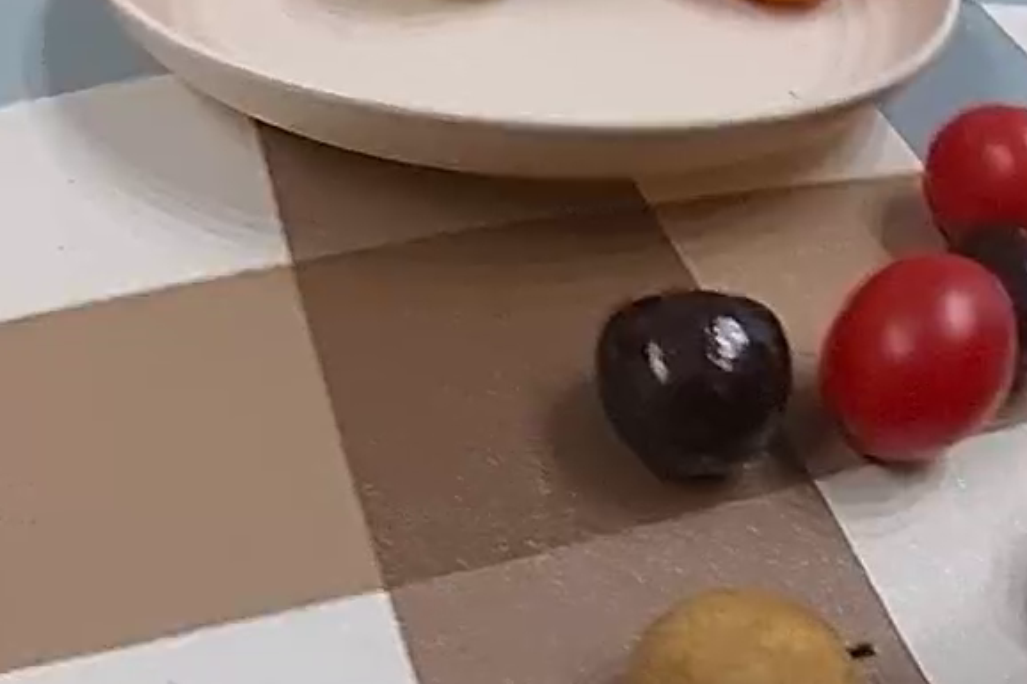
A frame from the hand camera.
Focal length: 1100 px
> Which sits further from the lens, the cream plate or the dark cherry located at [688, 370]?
The cream plate
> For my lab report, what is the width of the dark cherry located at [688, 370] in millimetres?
Roughly 34 millimeters
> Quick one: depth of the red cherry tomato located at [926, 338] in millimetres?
Roughly 184 millimeters
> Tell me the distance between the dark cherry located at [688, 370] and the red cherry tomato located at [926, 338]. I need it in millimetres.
Roughly 43 millimeters
